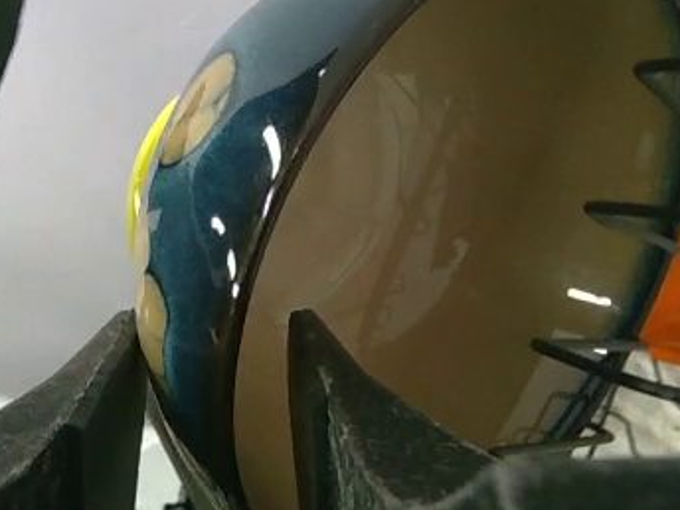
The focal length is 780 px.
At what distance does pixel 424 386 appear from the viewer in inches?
8.02

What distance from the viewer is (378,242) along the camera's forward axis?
0.188 m

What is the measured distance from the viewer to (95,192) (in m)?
0.735

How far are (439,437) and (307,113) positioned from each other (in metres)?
0.046

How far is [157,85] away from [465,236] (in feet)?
1.823

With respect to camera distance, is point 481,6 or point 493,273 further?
point 493,273

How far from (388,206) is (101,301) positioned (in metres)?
0.670

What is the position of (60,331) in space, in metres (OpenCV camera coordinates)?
(-0.298, 0.082, 0.804)

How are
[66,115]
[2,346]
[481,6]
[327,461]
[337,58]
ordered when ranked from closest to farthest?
[327,461] → [337,58] → [481,6] → [66,115] → [2,346]

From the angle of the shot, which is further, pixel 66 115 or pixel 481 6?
pixel 66 115

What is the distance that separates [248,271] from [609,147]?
0.124 metres

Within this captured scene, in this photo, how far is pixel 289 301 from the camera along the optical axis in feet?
0.558

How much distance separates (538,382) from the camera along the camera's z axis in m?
0.221

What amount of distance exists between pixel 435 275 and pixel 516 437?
5.2 cm

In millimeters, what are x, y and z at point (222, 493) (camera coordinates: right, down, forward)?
(-19, 38, 123)

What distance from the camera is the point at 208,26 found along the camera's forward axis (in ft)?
2.246

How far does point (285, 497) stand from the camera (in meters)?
0.143

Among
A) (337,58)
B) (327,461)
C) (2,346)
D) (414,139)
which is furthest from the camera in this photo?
(2,346)

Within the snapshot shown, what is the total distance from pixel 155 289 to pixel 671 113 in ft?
0.437

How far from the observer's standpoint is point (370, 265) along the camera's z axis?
18.9 cm

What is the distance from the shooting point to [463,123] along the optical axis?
0.597 feet

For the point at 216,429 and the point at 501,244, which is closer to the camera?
the point at 216,429

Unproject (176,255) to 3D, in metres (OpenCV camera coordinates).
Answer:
(-0.024, 0.000, 0.113)
